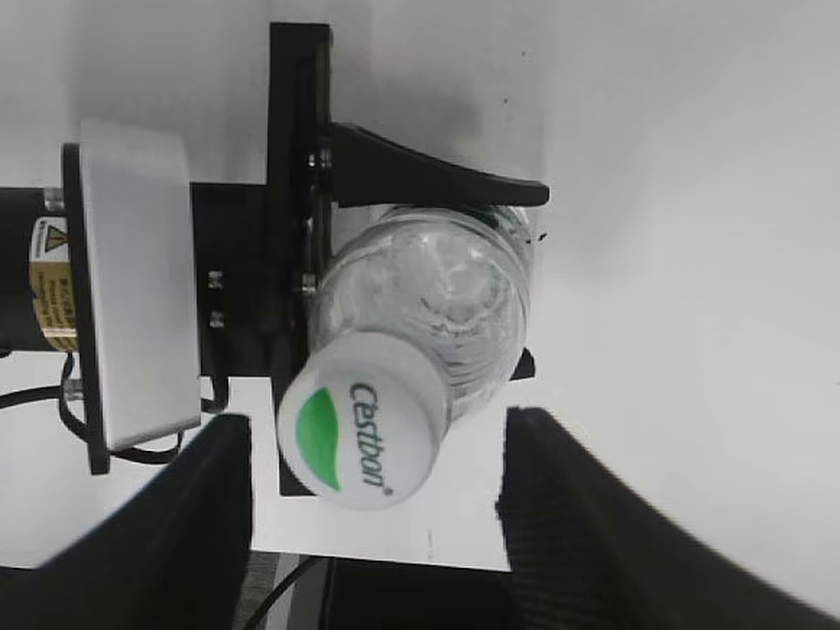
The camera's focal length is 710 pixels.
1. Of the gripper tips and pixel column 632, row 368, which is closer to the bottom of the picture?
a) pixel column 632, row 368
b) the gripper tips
b)
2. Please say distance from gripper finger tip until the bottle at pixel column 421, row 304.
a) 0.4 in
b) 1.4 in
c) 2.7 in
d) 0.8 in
c)
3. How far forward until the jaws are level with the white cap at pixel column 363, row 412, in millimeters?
11 mm
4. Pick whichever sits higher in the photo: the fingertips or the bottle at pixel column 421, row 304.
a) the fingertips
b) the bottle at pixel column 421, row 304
b)
